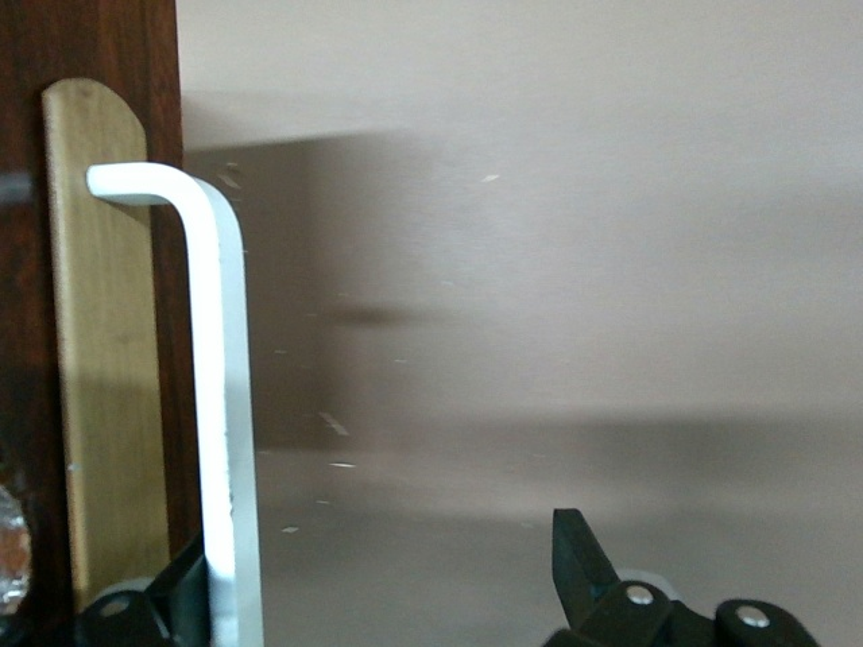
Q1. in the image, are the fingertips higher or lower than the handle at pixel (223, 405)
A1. lower

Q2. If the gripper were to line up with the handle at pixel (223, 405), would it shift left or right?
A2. left

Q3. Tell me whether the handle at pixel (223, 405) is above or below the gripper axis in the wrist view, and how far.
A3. up: 5.0 cm

